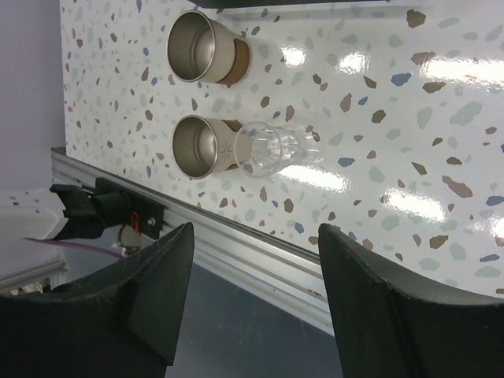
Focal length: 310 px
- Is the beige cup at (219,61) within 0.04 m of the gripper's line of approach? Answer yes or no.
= No
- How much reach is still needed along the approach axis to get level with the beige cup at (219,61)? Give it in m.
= 0.262
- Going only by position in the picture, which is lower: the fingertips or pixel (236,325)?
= Pixel (236,325)
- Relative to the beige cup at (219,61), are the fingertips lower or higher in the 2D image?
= Lower
